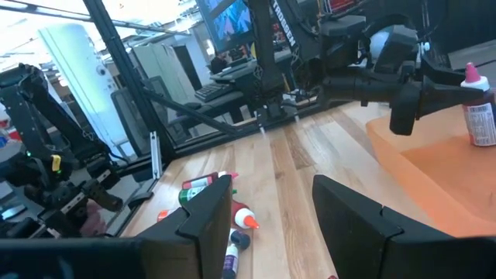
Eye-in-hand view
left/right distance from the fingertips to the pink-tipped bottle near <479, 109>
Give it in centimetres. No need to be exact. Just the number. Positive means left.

-30

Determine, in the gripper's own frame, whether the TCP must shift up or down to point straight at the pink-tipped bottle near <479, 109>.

down

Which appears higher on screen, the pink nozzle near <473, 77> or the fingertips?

the pink nozzle near <473, 77>

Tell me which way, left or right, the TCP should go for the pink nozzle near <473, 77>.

right

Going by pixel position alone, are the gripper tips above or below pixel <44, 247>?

above

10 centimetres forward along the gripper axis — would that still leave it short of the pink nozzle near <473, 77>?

yep

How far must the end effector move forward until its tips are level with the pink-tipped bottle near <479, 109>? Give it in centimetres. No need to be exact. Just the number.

24

